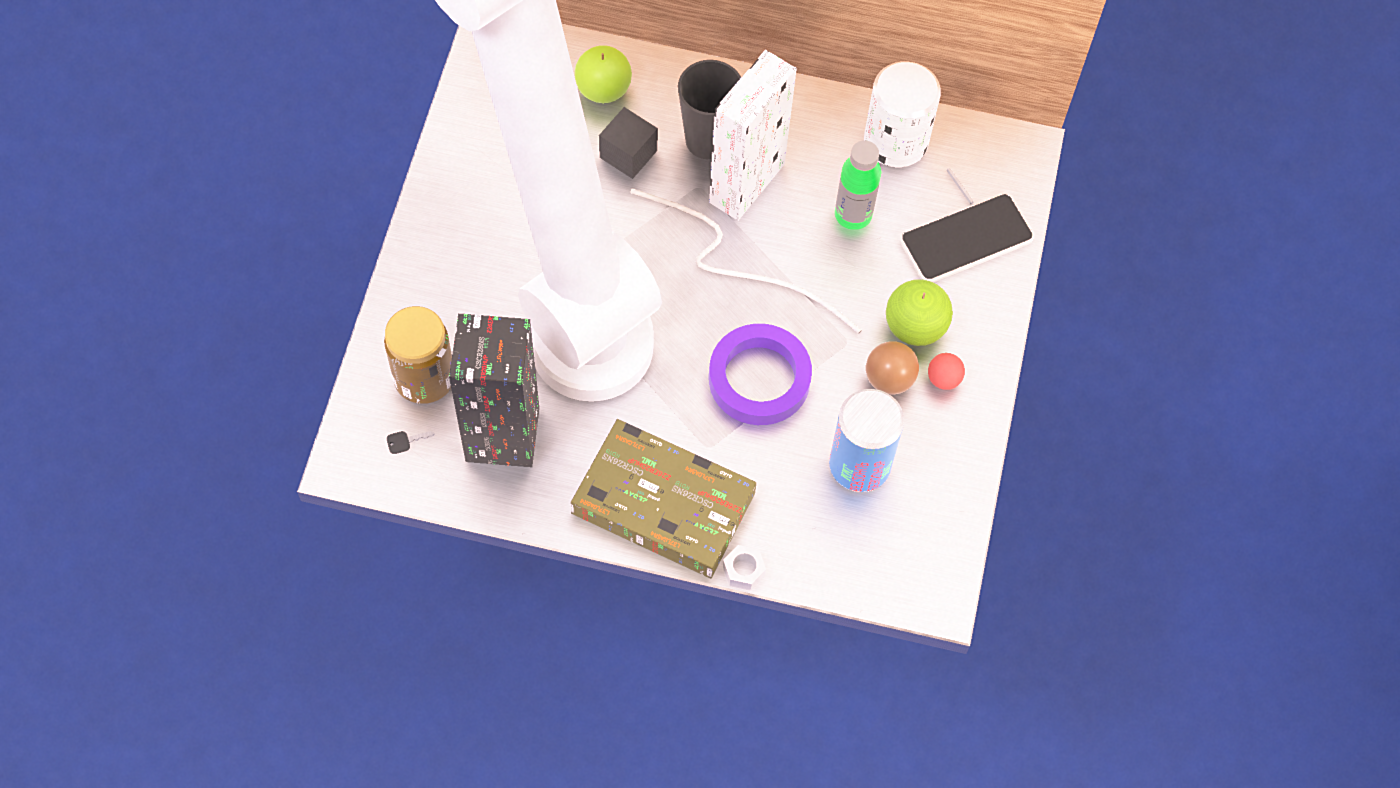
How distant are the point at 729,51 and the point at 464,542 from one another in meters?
0.793

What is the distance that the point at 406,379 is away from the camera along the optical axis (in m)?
2.106

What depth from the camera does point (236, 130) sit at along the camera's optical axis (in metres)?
3.116

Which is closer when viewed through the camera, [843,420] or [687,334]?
[843,420]

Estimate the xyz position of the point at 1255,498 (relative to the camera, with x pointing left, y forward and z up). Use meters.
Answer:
(-0.795, 2.901, -0.150)

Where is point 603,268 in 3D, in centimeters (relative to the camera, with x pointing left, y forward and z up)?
(9.6, 201.1, 12.5)

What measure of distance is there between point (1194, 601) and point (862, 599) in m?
0.919

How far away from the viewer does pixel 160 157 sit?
3092 millimetres

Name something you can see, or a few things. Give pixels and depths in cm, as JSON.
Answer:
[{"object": "ball", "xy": [892, 367], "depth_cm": 213.5}]

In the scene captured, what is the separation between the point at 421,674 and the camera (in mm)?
2755

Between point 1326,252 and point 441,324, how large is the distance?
1.581 metres

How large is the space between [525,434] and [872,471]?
0.357 m

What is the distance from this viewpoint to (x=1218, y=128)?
124.71 inches

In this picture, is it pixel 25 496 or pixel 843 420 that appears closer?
pixel 843 420

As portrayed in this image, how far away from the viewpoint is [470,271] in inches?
87.85

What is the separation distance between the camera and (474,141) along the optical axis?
230.3 centimetres

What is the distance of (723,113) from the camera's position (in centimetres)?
210.2

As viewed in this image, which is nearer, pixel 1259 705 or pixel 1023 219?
pixel 1023 219
